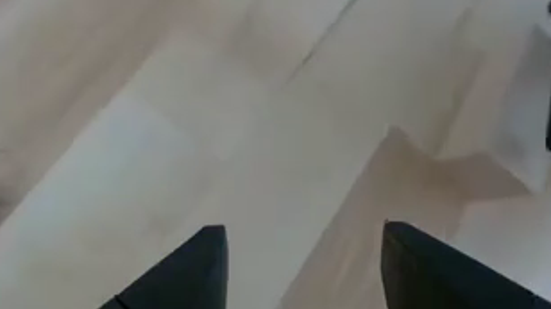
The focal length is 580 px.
Prompt: Range to the point at (305, 125) (cm)?
Response: 21.8 cm

Prompt: What's the depth of the point at (131, 136) in this frame (cm)?
Response: 19.2 cm

Prompt: Taking depth into account, what's the distance between the point at (287, 243) and the point at (305, 125) (cm)?
Response: 4.4 cm

Prompt: What's the depth of the point at (489, 141) in this frame (cm)?
Response: 23.1 cm

